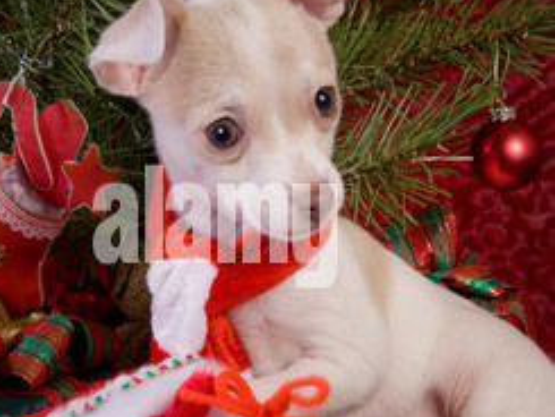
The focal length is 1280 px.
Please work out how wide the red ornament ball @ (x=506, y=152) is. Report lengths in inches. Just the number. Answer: 1.2
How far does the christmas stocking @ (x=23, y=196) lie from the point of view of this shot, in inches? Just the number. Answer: 17.7
